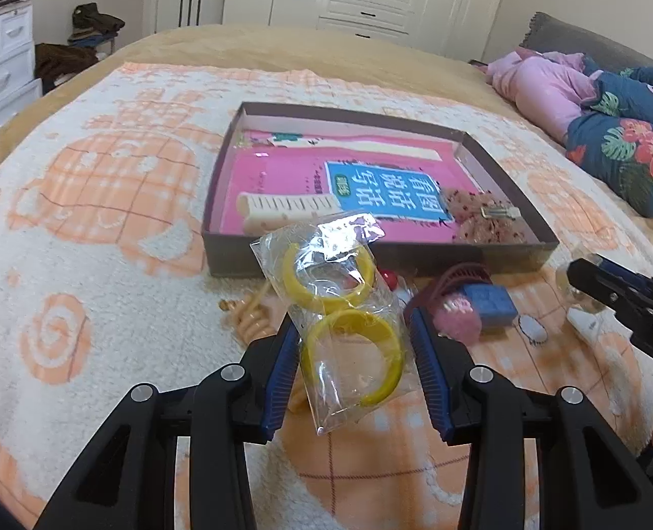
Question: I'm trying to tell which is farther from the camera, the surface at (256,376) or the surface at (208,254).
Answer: the surface at (208,254)

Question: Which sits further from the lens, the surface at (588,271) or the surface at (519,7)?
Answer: the surface at (519,7)

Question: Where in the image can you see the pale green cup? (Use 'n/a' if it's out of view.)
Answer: n/a

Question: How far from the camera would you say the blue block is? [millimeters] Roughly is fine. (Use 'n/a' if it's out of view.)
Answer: approx. 189 mm

